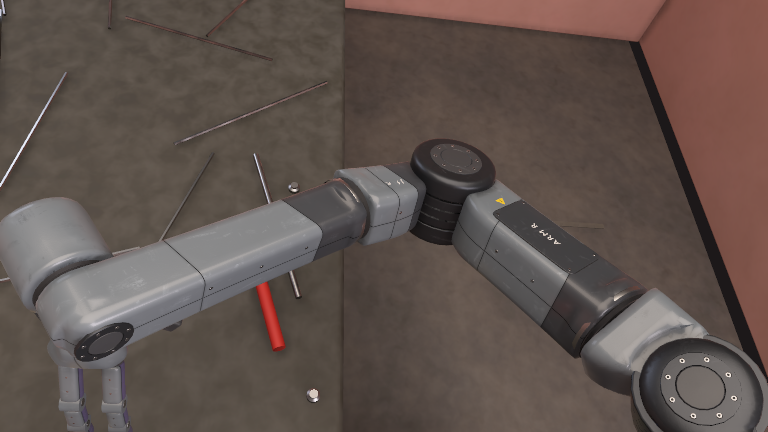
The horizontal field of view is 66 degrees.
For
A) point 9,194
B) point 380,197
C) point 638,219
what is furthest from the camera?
point 638,219

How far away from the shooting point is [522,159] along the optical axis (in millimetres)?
2312

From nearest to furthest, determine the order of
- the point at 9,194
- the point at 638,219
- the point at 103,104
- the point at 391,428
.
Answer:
the point at 9,194
the point at 103,104
the point at 391,428
the point at 638,219

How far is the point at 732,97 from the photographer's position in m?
2.202

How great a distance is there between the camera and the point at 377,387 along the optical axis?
1736mm

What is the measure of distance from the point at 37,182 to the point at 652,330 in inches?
40.62

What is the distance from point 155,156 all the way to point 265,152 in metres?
0.209

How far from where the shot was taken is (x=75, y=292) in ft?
1.538

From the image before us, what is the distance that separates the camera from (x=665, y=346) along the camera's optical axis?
0.535m

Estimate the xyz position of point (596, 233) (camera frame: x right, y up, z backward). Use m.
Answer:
(0.787, -0.065, -2.177)

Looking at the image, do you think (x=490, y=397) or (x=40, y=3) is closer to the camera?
(x=40, y=3)

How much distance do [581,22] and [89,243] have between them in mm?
2675

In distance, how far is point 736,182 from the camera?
7.073 feet

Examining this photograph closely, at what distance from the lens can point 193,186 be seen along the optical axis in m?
1.106

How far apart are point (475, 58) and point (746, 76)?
103.6 centimetres

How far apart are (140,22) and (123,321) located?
1.036 meters

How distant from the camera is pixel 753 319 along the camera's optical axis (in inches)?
80.26

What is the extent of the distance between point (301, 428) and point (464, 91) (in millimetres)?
1829

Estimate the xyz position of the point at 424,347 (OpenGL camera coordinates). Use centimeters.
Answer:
(12.6, -40.9, -182.7)

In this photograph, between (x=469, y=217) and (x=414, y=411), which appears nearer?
(x=469, y=217)

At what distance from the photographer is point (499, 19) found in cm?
269.4

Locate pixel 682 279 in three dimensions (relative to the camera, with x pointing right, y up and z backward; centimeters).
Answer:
(108.1, -23.0, -212.9)

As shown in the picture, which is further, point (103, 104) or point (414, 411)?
point (414, 411)
